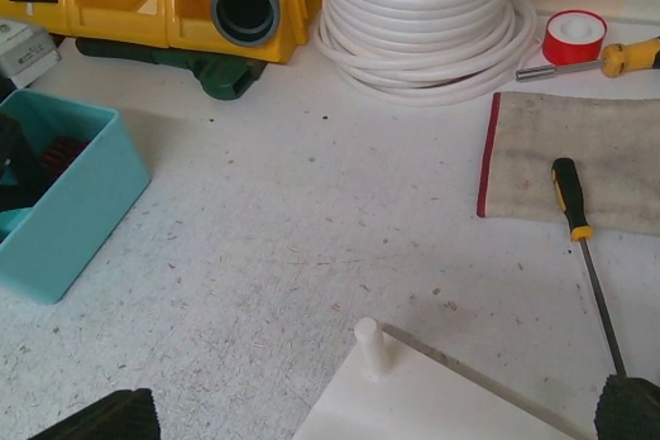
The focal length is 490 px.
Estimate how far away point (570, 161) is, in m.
0.34
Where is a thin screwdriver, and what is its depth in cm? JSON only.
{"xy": [564, 171], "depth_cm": 33.9}
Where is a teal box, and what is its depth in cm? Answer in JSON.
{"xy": [51, 239], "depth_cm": 32.8}
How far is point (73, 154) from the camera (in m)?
0.39
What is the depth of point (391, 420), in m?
0.29
